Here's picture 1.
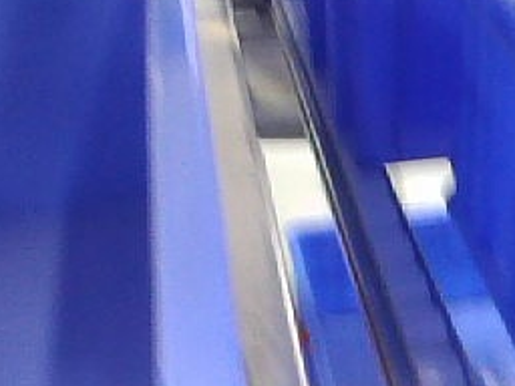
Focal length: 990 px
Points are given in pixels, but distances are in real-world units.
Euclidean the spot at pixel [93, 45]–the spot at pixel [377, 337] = 0.22 m
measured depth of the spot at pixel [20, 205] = 0.58 m
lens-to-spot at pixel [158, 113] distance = 0.34 m
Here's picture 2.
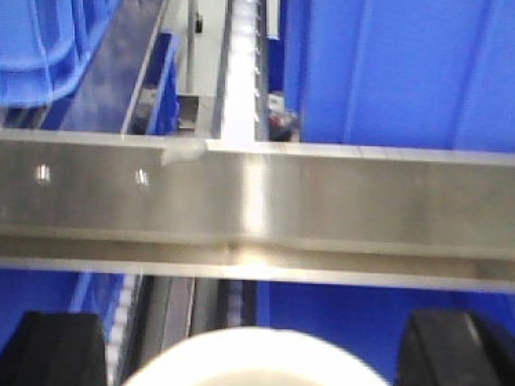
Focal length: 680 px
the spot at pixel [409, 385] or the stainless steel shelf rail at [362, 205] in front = the spot at pixel [409, 385]
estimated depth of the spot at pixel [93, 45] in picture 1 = 0.54 m
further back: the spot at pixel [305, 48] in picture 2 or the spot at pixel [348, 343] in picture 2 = the spot at pixel [348, 343] in picture 2
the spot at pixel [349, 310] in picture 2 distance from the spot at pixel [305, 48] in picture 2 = 0.63 m
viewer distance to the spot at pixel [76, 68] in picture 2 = 0.47 m
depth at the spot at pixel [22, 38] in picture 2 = 0.42 m
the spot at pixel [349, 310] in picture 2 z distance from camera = 0.96 m
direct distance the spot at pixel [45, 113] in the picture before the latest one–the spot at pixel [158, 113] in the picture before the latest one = 0.23 m
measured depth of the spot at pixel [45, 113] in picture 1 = 0.55 m
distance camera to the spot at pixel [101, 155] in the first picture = 0.57 m
